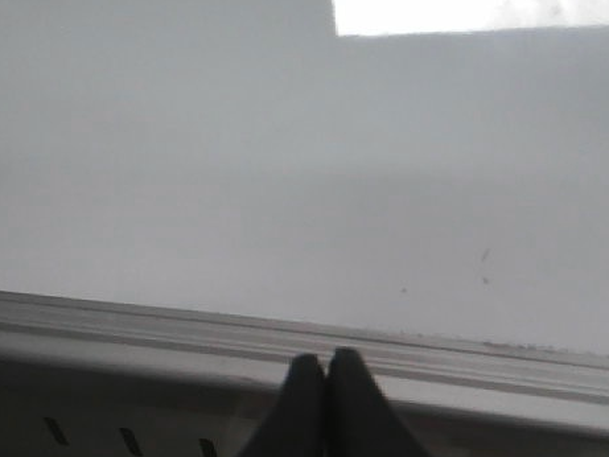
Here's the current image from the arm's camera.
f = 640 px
- the point at (x=19, y=16) range from camera: 219 mm
- the point at (x=404, y=222) camera distance: 190 mm
- the point at (x=551, y=307) depth from viewpoint: 187 mm
- the point at (x=476, y=275) observed depth: 188 mm
- distance the point at (x=551, y=307) to the point at (x=142, y=280): 124 mm
